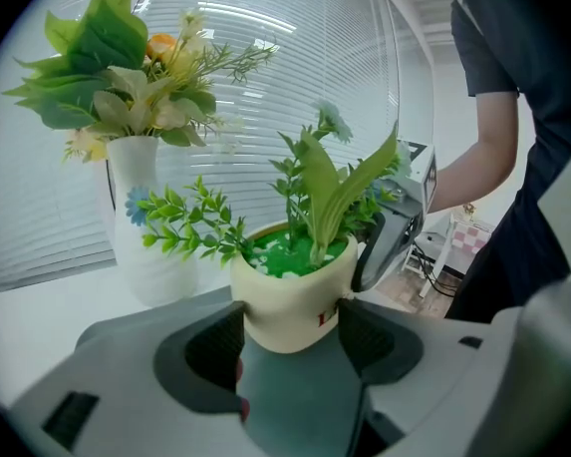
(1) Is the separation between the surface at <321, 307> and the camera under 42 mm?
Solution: nope
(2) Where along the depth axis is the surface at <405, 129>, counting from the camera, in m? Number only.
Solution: 0.589
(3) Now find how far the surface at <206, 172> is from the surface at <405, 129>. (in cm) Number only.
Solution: 95.7
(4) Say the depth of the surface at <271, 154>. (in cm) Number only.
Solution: 33.3
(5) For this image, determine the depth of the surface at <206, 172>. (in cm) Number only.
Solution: 27.9
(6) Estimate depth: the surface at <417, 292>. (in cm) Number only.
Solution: 99.0
